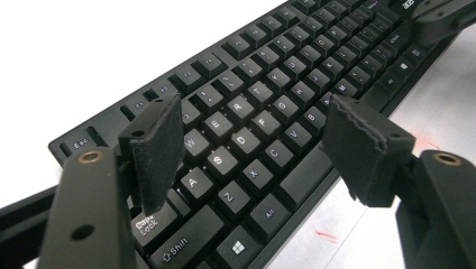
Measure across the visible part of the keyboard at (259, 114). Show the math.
Actual span ~ 13.2 cm
Opposite edges: (216, 43), (315, 205)
Span in the image = sqrt((315 - 216)**2 + (205 - 43)**2) = 190 px
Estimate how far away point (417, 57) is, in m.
0.200
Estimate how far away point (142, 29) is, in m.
0.207
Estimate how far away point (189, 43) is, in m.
0.206
